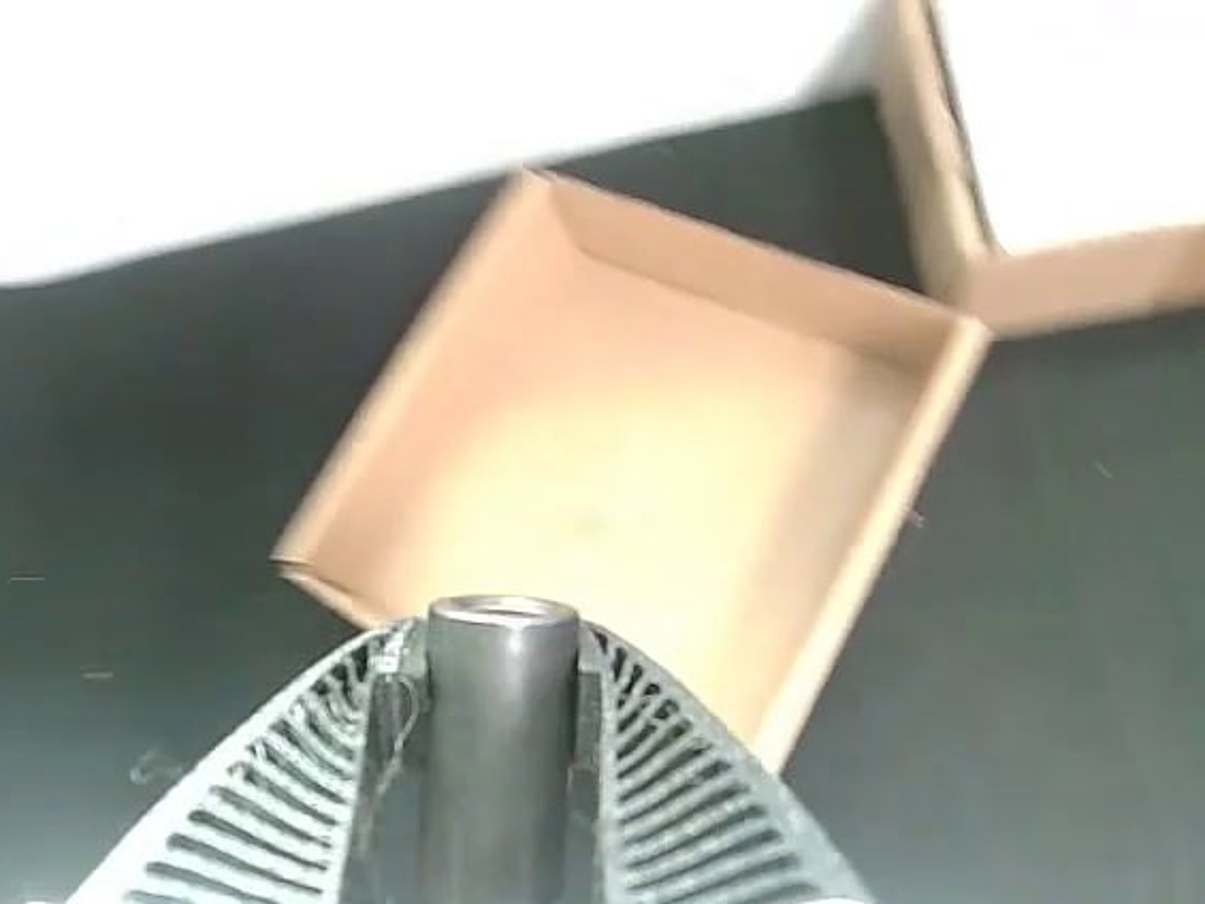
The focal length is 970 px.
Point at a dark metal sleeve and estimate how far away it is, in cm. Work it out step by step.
Pixel: (495, 755)
Endpoints: (429, 756), (574, 756)
Span in pixels = 574 - 429 = 145 px
Real span ≈ 1.9 cm
Depth = focal length · real span / span in pixels = 970 · 1.9 / 145 = 12.7 cm
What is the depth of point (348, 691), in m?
0.114
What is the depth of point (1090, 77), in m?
0.280
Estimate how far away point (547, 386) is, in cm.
33.7
